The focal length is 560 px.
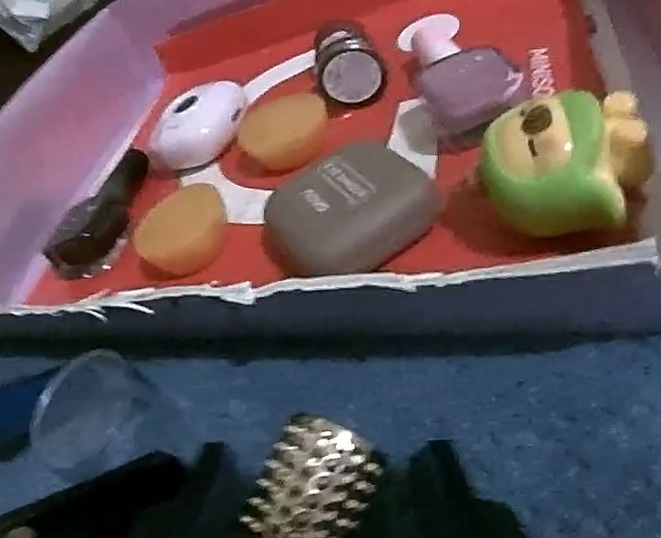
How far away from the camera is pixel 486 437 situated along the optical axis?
0.402 ft

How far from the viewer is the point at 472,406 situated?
0.130 meters

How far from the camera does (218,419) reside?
0.517 ft

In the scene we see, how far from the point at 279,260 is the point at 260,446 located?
0.222 ft

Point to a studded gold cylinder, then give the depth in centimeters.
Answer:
(314,495), 10.7 centimeters

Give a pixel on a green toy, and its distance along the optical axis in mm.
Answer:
[560,171], 127 mm

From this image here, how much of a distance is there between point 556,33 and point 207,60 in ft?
0.701

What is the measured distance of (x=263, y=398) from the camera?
15.6 centimetres

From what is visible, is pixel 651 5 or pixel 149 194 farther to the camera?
pixel 149 194

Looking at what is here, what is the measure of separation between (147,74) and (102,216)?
0.553 ft

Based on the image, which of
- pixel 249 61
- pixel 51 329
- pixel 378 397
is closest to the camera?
pixel 378 397

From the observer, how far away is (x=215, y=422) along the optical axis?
0.516ft

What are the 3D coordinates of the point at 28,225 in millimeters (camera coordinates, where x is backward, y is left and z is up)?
(-271, 163, 26)

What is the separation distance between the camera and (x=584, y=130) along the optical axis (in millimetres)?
126

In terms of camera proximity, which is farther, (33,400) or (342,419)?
(33,400)

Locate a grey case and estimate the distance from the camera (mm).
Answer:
(350, 208), 163 mm

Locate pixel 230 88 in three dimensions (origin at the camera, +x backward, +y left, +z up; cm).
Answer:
(-25.8, 4.8, 8.7)

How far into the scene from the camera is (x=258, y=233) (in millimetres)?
204

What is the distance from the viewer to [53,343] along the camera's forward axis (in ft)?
0.703

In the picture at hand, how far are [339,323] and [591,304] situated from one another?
60 millimetres
